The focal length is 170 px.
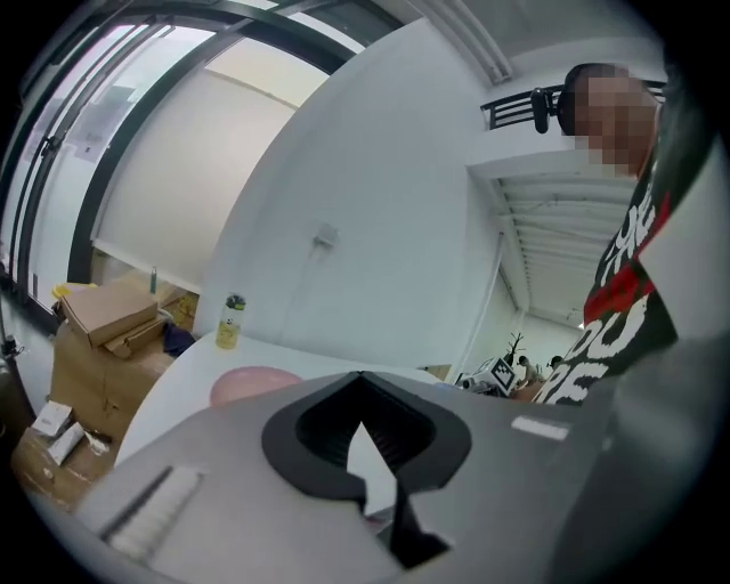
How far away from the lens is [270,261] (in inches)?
23.77

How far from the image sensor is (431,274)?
1118mm

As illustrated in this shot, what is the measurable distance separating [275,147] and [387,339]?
1095mm

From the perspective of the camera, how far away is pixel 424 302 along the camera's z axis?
113.6 cm

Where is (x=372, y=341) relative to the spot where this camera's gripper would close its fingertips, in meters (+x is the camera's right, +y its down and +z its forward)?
(0.057, 0.245, 0.840)

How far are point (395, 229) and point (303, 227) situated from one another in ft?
1.562

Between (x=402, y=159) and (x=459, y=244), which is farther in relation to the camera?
(x=459, y=244)

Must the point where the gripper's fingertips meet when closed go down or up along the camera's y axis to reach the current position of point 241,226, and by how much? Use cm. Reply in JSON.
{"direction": "up", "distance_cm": 27.3}

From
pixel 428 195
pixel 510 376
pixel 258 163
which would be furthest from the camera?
pixel 428 195

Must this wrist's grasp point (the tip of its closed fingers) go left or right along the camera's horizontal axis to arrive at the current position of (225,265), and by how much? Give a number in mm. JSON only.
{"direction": "left", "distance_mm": 483}

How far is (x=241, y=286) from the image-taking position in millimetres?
561

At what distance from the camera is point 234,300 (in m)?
0.440

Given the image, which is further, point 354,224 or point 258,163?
point 354,224

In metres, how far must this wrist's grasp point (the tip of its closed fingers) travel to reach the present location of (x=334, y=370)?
0.615

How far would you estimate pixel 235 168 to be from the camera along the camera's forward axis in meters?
0.674

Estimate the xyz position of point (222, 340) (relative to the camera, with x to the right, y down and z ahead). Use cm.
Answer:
(-42.1, 15.7, 43.3)

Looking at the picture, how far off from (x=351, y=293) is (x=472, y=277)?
52.24 inches

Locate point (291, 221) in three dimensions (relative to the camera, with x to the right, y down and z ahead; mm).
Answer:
(-267, -260, 613)

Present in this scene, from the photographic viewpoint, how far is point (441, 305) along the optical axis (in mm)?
1269

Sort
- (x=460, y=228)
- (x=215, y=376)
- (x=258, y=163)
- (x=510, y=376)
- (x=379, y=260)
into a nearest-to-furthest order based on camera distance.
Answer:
1. (x=510, y=376)
2. (x=215, y=376)
3. (x=258, y=163)
4. (x=379, y=260)
5. (x=460, y=228)

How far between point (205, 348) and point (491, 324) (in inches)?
144.72

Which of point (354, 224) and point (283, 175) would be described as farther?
point (354, 224)

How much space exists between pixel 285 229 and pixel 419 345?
1140 millimetres

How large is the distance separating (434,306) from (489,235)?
120.6 centimetres

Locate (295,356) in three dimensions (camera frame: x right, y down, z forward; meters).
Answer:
(-0.252, 0.263, 0.622)

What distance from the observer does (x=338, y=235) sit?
71.9 centimetres

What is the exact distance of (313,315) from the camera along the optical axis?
0.737 meters
